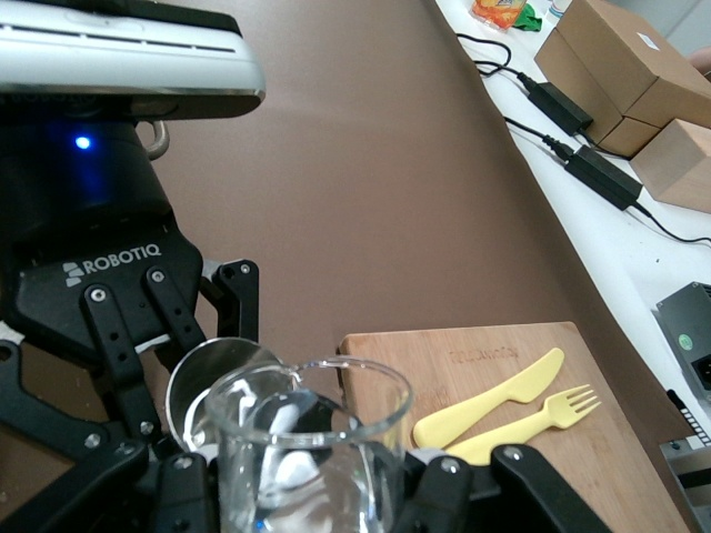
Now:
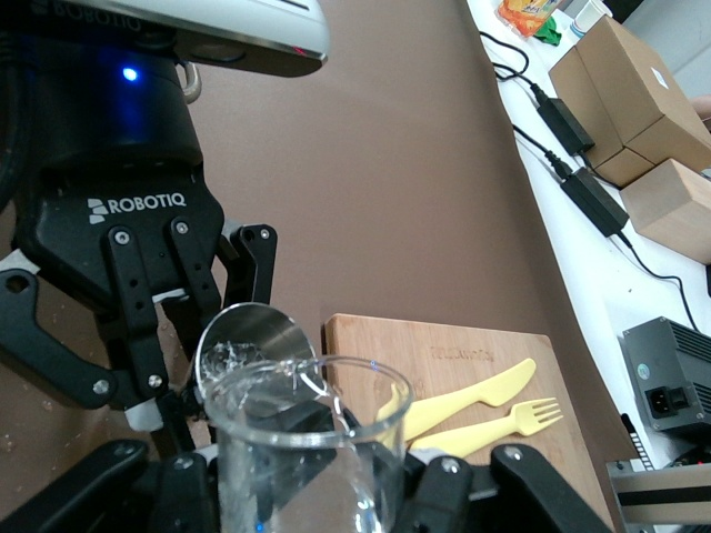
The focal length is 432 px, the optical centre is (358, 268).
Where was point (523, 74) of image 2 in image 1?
[508, 66]
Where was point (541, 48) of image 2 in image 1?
[523, 36]
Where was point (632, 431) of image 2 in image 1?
[682, 407]
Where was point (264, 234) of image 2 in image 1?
[245, 269]
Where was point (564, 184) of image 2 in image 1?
[568, 166]
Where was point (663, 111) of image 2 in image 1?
[657, 73]
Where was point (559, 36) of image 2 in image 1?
[539, 21]
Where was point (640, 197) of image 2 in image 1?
[651, 163]
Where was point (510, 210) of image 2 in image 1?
[514, 201]
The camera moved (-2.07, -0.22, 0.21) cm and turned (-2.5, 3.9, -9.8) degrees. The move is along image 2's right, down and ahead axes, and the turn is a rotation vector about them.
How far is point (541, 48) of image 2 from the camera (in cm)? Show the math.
Same point in image 1: (523, 36)
Lens distortion: small
Without the rotation = (523, 36) rotated by (2.5, -3.9, 9.8) degrees = (532, 47)
Disparity in x = 532 - 541 = -9 px, too small to triangulate
Depth by eye ≈ 94.5 cm
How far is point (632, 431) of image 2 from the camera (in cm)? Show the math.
Same point in image 1: (682, 407)
Lens distortion: small
Without the rotation = (682, 407) rotated by (2.5, -3.9, 9.8) degrees = (609, 428)
Disparity in x = 609 - 632 = -23 px
Pixels from centre = 609 - 358 = 251 px
Depth = (focal length × move right - pixels from centre × move ahead) / disparity = (432 × (-2.07) - 251 × 0.21) / (-23) = (-894.24 - 52.71) / (-23) = -946.95 / (-23) = 41.2 cm
